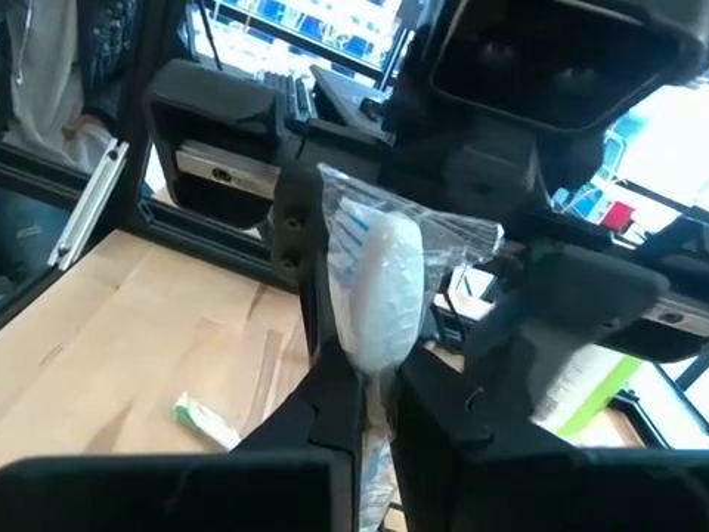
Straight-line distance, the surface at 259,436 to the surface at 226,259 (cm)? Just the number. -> 54.0
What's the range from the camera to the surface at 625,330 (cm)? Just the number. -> 16.7
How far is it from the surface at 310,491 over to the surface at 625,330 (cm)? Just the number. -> 16.3
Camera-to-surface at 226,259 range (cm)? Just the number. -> 58.1
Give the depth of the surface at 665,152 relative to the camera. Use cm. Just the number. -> 319.8
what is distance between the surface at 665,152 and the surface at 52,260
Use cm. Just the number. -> 366.2
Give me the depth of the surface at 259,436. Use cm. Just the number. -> 6.1
